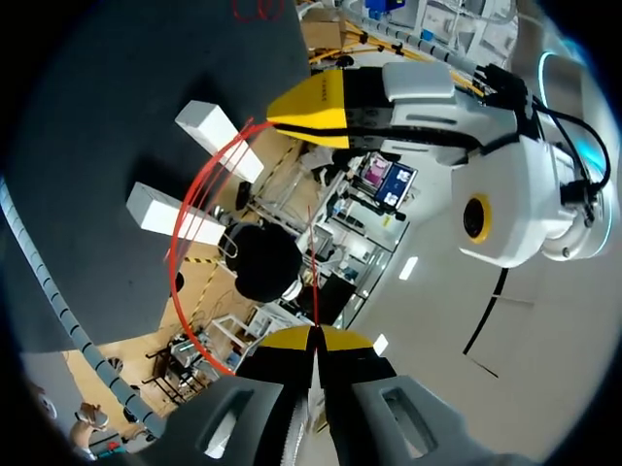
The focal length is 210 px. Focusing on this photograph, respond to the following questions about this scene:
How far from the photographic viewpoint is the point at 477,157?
8.6 centimetres

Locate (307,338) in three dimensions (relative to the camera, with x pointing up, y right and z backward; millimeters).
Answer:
(-48, -4, -89)

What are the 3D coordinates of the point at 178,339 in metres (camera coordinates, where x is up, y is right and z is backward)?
(-1.272, -1.729, -1.900)

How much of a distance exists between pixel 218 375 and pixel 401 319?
3.09 metres

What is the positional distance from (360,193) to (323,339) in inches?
147.50

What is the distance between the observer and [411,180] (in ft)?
7.60

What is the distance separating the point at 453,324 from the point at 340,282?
4.705ft

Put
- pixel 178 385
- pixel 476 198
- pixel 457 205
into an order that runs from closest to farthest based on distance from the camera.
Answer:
pixel 476 198 → pixel 457 205 → pixel 178 385

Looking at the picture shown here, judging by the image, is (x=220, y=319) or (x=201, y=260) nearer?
(x=201, y=260)

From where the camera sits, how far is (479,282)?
1.69 m

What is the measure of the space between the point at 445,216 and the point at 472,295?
2.63 m

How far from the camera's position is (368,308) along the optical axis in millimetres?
5688

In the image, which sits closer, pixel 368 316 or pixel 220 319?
pixel 220 319

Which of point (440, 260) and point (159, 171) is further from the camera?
point (440, 260)

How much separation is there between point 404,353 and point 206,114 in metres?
3.13

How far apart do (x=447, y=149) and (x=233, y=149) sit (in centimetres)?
44.2

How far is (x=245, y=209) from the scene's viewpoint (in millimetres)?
2163

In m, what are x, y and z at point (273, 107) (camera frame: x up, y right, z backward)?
(0.073, -0.024, -0.096)

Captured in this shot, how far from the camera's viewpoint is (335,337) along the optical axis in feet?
0.30

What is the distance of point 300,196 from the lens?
139.28 inches

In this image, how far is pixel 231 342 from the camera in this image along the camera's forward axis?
398.5 cm

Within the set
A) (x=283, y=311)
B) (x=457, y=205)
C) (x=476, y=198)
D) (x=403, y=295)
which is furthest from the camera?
(x=283, y=311)

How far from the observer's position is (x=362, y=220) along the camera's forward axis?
616.6cm
